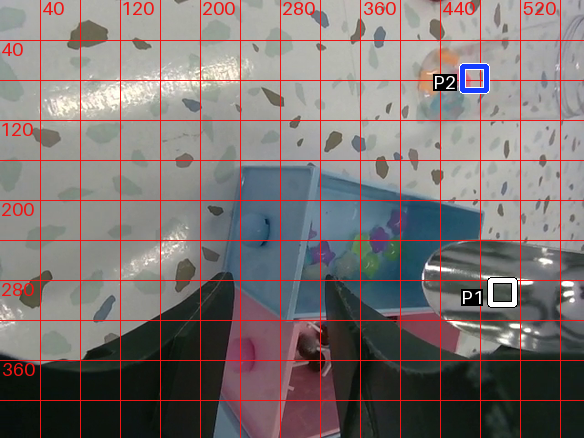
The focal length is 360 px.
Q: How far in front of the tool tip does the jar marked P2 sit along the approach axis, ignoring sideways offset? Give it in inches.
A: 7.0 in
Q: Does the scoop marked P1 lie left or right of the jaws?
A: Right
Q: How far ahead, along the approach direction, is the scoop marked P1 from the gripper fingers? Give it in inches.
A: 0.9 in
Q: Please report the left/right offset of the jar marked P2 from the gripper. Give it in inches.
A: Right by 5.6 in
